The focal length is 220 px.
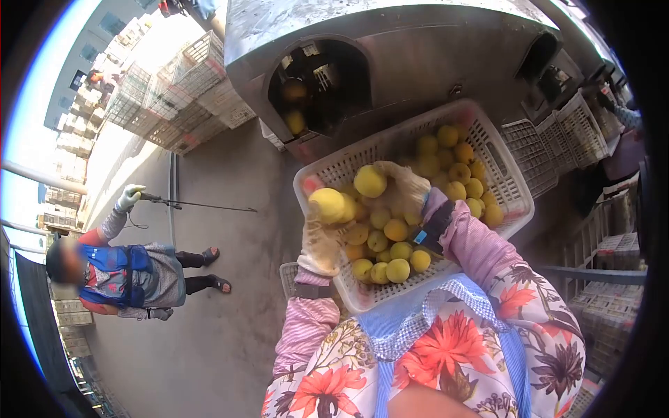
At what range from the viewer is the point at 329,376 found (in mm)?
197

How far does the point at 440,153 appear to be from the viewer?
0.496m

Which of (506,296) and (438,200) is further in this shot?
(438,200)

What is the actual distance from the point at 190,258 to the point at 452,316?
1.575 m

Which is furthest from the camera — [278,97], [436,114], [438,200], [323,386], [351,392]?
[436,114]

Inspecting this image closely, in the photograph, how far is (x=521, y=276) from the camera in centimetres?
18.8

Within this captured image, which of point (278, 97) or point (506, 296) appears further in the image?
point (278, 97)

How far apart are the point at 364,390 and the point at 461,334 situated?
113 mm

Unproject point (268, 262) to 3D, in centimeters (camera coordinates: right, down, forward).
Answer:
(-43.9, 38.2, 152.5)

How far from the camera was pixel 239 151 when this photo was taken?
5.895 feet

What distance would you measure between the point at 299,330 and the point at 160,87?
85.99 inches

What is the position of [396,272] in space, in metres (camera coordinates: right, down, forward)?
(0.167, 0.149, 0.487)

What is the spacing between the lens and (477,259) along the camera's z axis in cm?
28.3

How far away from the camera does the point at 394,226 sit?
54.5 cm

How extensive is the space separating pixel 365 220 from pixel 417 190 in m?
0.258

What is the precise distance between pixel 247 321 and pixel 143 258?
1.017 m

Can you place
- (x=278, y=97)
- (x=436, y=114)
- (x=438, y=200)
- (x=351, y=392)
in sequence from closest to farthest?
(x=351, y=392) → (x=438, y=200) → (x=278, y=97) → (x=436, y=114)

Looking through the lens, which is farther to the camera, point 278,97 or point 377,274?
point 377,274

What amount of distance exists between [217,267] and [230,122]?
4.256 feet

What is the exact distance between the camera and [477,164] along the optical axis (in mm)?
477

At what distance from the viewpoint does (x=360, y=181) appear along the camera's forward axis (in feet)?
1.261

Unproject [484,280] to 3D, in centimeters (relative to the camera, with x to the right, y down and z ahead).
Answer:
(25.4, 11.1, 26.2)

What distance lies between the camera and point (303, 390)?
0.578 feet
